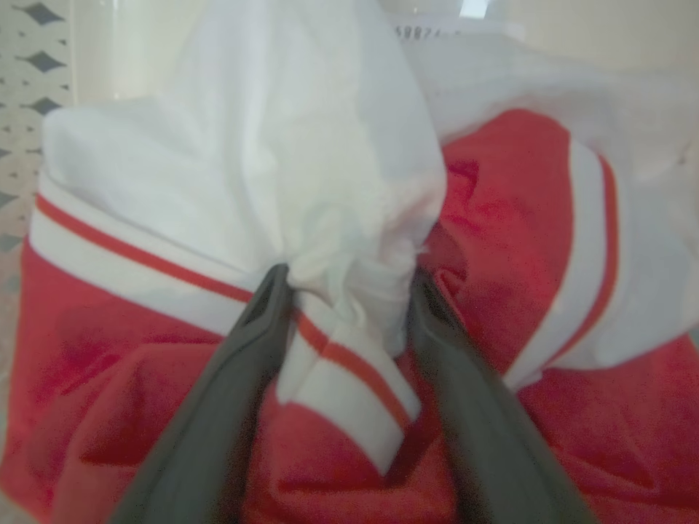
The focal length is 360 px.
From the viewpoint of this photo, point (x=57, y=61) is 11.2 cm away.
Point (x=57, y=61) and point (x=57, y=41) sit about 0.6 cm from each other.
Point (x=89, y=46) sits 11.5 cm from the camera.
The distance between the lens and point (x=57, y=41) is 11.0 cm.
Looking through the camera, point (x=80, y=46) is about 11.4 cm away.
